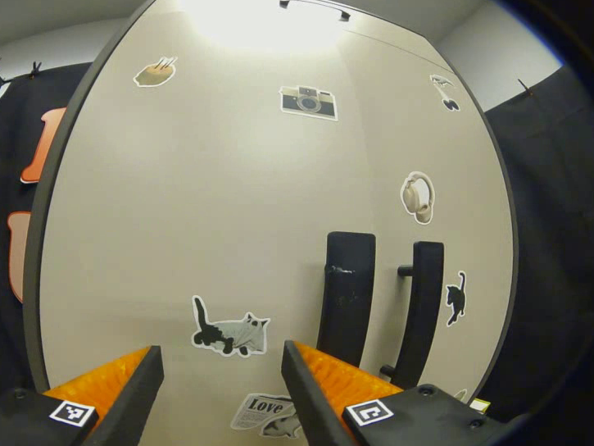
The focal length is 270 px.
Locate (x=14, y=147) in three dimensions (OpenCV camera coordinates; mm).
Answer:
(-790, -278, 390)

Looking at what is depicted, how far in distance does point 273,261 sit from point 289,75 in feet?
0.664

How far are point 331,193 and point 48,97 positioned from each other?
0.921m

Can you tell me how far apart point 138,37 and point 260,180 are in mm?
250

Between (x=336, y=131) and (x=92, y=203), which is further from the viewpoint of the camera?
(x=336, y=131)

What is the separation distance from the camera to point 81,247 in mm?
136

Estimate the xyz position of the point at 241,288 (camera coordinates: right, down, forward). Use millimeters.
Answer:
(-36, 50, 166)

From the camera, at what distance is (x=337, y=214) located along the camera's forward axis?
0.657 ft

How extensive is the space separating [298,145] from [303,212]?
0.063 m

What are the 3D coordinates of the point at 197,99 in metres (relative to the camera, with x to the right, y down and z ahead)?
(-0.078, -0.121, 0.189)

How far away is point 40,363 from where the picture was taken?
97mm

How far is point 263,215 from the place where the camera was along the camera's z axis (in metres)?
0.183

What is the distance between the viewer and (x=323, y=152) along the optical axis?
210mm

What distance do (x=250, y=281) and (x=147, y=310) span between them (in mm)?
74

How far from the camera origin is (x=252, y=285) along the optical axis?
16.9cm

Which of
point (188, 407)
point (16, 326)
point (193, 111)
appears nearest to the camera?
point (188, 407)

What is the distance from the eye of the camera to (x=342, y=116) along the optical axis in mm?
227

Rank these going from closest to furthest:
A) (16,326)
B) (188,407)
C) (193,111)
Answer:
1. (188,407)
2. (193,111)
3. (16,326)

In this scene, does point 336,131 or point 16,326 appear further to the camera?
point 16,326

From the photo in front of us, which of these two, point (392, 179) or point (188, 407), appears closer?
point (188, 407)

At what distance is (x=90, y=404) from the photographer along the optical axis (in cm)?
5.2

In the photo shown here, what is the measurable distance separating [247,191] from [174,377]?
0.161 metres

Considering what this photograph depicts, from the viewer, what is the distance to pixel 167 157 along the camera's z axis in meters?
0.170
